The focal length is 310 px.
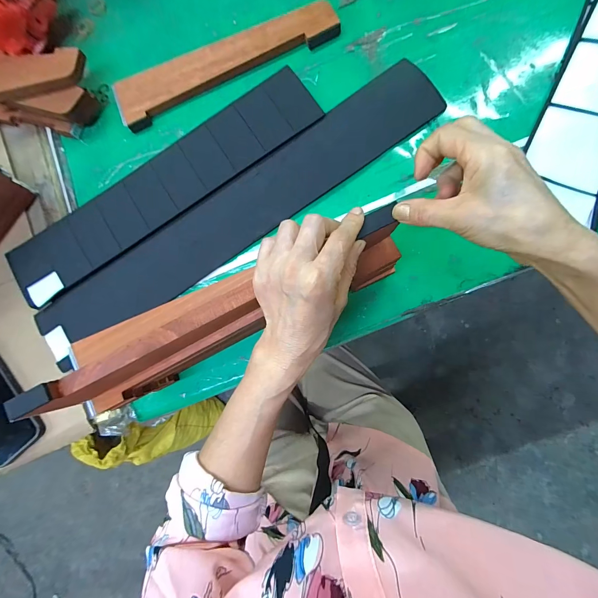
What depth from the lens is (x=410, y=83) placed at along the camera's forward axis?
42.9 centimetres

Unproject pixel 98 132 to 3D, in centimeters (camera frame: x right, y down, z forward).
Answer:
(-32.5, -26.9, 49.6)

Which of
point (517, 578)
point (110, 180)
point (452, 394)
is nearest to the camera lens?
point (517, 578)

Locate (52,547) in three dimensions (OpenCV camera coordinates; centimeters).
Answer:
(-88.5, 89.0, 109.8)

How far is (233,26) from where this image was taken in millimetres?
493

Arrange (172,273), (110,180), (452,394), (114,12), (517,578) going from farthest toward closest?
1. (452,394)
2. (114,12)
3. (110,180)
4. (172,273)
5. (517,578)

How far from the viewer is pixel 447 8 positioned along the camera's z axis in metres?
0.44

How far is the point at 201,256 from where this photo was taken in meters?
0.44

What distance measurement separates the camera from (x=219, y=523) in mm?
241

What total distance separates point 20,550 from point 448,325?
1.73 meters

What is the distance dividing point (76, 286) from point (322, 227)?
0.40 meters

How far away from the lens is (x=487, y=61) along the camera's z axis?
423mm

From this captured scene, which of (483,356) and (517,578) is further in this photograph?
(483,356)

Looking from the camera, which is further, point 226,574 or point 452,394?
point 452,394

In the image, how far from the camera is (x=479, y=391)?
3.239 ft

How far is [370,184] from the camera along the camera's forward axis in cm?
42.2

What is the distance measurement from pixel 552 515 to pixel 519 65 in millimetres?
1165

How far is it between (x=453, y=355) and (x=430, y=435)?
0.870 feet

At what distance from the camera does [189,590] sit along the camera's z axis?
7.99 inches

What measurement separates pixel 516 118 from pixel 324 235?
0.38 m

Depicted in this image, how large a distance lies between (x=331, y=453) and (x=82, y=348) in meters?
0.35

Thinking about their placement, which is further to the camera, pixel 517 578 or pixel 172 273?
pixel 172 273

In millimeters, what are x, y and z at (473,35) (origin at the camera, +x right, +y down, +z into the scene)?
(248, -374, 435)
